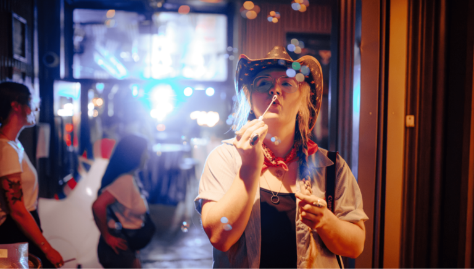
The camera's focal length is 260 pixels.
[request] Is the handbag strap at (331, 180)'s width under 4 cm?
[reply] yes
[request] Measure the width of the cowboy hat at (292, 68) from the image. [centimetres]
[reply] Something like 29.0 cm.
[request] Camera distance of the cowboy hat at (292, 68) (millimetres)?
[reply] Its depth is about 826 mm.
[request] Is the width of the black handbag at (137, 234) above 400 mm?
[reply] no
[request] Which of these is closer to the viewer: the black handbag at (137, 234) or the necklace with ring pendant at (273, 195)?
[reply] The necklace with ring pendant is closer.
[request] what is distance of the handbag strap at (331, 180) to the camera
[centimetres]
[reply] Estimated at 84.4 cm.
